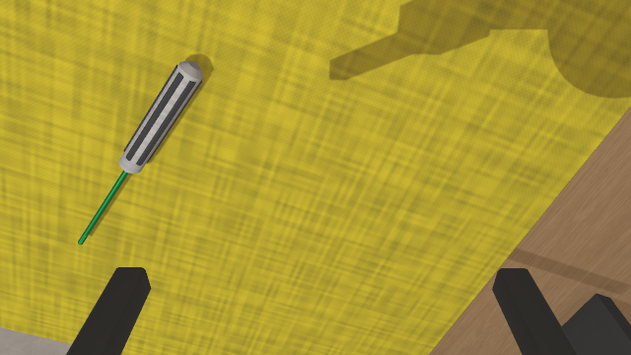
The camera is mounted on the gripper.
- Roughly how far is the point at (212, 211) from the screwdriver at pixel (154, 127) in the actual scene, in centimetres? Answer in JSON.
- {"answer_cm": 6.3}
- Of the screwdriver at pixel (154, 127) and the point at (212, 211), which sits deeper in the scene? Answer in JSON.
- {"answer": "point at (212, 211)"}
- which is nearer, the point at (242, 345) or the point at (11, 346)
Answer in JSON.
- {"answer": "point at (242, 345)"}
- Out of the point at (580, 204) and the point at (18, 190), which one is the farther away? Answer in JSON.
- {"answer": "point at (580, 204)"}
